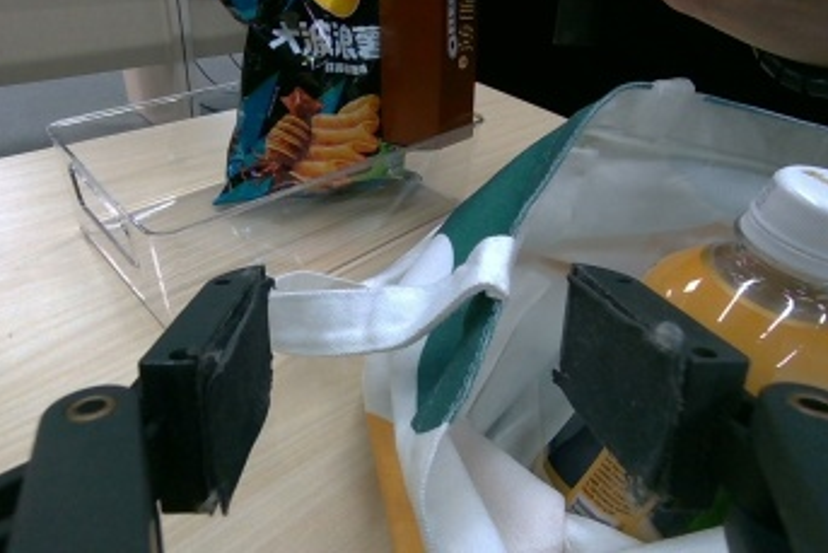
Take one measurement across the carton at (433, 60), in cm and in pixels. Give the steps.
True size ≈ 6.0 cm
Edges: (382, 60), (474, 60)
Apparent size = 474 - 382 = 92 px
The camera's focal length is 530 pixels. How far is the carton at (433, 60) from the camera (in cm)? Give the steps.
Distance = focal length × true size / apparent size = 530 × 6.0 / 92 = 34.6 cm
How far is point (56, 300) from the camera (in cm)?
31.3
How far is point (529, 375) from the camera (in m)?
0.28
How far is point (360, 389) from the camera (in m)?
0.28
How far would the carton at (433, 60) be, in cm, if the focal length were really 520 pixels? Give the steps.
Distance = focal length × true size / apparent size = 520 × 6.0 / 92 = 33.9 cm
